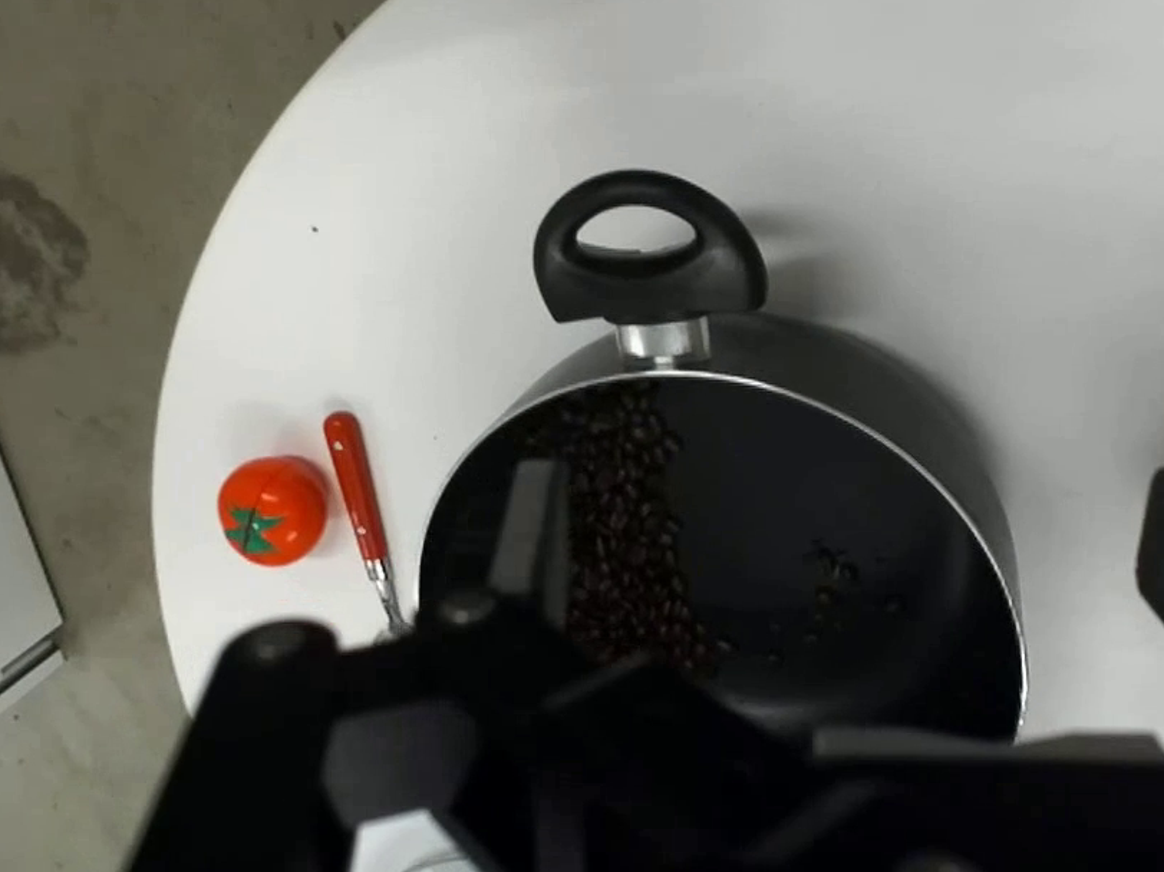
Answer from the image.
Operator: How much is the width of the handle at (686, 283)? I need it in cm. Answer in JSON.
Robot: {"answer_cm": 5.4}
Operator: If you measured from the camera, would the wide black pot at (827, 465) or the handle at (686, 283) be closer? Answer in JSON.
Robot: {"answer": "handle"}
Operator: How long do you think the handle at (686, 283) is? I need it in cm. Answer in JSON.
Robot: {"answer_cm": 8.0}
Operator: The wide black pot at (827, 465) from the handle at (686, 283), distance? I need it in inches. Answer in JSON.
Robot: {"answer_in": 6.5}
